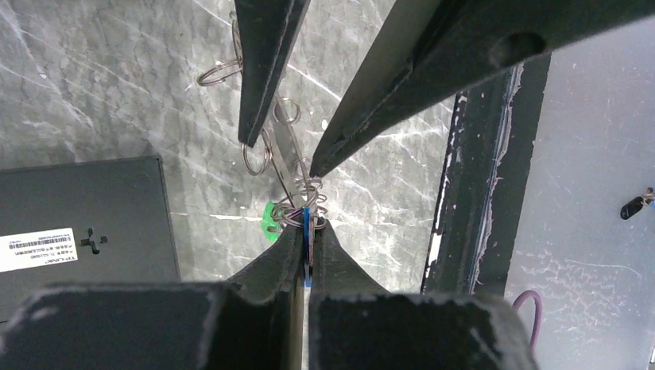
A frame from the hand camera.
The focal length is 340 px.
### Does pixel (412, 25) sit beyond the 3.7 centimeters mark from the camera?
Yes.

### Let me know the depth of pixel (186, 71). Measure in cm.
About 24.6 centimeters.

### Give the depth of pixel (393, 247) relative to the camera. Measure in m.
About 0.338 meters.

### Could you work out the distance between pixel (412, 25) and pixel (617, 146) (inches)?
About 20.5 inches.

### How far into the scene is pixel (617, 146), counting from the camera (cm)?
About 44.9 centimeters.

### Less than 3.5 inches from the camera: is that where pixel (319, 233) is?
No.

